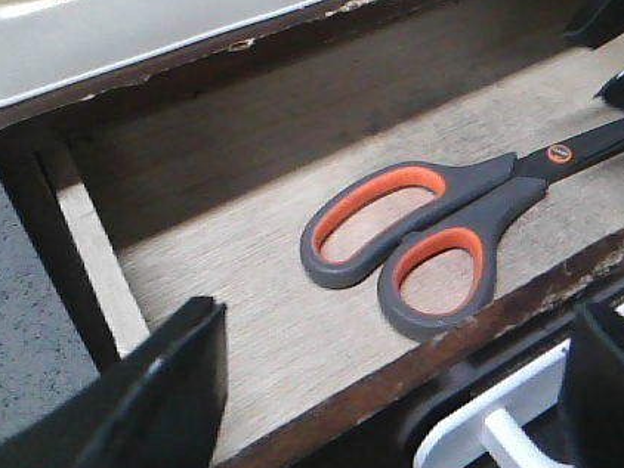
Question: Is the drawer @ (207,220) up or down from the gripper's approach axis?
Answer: The gripper should go down.

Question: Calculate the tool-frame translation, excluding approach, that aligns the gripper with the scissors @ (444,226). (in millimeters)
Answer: Go 21 millimeters right and 62 millimeters down.

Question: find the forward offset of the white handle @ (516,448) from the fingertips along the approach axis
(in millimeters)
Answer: Roughly 50 millimeters.

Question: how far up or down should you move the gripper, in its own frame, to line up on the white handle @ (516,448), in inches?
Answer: The gripper should go 2.6 inches down.

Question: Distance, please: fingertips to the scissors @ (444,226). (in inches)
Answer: It measures 7.0 inches.

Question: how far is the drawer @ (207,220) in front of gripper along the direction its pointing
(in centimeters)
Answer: It's 18.4 centimeters.

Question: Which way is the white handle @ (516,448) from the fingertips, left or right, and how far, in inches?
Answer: That's 1.2 inches right.

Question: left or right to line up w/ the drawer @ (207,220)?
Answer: Left for the drawer @ (207,220).

